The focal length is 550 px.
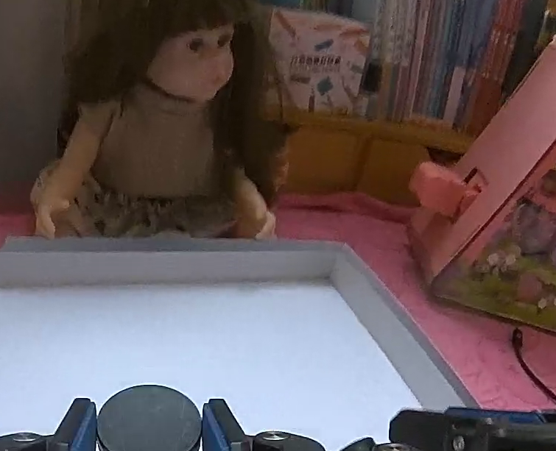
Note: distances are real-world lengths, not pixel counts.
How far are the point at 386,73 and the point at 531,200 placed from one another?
216 millimetres

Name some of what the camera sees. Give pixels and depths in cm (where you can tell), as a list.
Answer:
- flat black disc [150, 425]
- doll [163, 140]: 39.6 cm
- white tray [399, 324]: 37.2 cm
- pink toy house [539, 214]: 45.0 cm

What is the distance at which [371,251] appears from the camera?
1.707 feet

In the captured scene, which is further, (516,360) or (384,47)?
(384,47)

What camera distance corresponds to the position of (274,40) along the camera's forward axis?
1.612ft

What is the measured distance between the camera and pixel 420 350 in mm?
354

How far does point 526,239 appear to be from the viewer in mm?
458

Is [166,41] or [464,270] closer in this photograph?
[166,41]

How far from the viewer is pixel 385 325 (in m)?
0.385

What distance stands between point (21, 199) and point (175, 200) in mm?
129

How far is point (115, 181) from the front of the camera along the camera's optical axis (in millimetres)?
404

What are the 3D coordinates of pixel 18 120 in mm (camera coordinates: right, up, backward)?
(-205, 89, -403)

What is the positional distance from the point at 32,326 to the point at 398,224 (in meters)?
0.405

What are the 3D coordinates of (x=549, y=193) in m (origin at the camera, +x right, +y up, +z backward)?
(0.241, 0.032, -0.443)

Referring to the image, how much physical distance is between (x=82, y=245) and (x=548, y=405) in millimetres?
374

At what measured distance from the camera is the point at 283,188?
561 mm

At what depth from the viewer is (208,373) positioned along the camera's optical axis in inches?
12.27

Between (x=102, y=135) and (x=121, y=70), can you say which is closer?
(x=121, y=70)
